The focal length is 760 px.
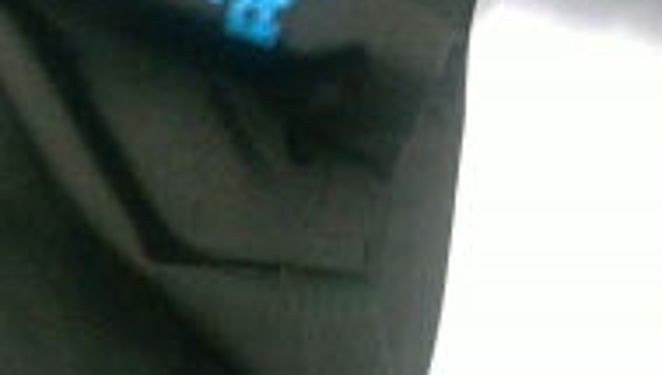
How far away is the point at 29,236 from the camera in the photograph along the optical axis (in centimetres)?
16.7

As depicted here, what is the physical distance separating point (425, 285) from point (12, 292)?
9.6cm

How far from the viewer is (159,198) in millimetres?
178

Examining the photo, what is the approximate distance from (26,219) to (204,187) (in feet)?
0.138

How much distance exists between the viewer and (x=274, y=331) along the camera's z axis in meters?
0.168

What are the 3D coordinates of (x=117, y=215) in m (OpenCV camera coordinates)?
(-0.050, 0.007, 0.173)

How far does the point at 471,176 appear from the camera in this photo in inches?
8.21

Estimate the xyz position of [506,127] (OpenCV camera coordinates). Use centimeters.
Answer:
(4.9, -1.7, 22.1)

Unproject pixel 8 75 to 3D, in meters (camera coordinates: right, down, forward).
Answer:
(-0.083, -0.029, 0.189)

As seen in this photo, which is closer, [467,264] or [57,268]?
[57,268]

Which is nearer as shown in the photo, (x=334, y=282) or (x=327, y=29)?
(x=334, y=282)

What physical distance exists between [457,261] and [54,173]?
3.98 inches

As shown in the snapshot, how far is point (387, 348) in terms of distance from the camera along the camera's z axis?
17.4 cm

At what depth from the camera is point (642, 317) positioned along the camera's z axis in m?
0.197

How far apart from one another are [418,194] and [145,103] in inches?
2.91

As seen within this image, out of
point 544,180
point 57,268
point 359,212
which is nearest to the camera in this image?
point 57,268

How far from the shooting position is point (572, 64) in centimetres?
24.0

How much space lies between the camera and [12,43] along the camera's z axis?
194 mm

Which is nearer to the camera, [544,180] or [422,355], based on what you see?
[422,355]

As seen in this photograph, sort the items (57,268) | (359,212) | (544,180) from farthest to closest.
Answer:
(544,180) > (359,212) > (57,268)

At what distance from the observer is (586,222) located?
0.685 feet

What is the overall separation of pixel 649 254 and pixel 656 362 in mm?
31

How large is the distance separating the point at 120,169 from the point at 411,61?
8.9 cm
